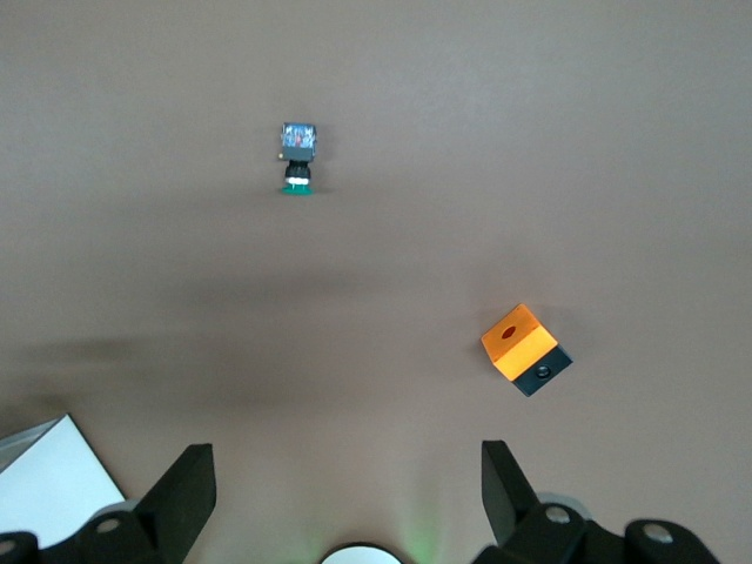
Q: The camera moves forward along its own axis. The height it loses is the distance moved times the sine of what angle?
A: ~72°
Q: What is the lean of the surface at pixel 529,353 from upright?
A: ~85°
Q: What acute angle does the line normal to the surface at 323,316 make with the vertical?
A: ~0°
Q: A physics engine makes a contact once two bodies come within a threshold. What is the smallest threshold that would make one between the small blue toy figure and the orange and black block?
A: ~27.9 cm
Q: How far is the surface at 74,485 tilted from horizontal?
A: ~85°
